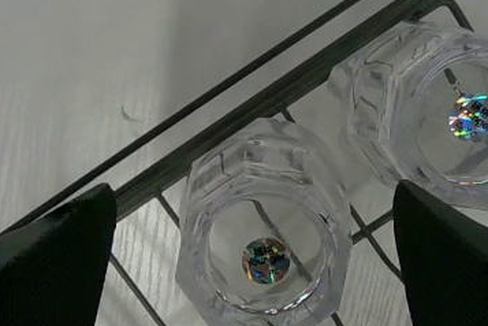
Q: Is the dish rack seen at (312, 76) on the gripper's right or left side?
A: right
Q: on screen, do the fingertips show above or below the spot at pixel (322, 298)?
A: above
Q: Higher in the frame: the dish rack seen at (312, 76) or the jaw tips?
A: the dish rack seen at (312, 76)
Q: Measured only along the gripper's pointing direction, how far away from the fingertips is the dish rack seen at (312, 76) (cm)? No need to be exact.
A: 7
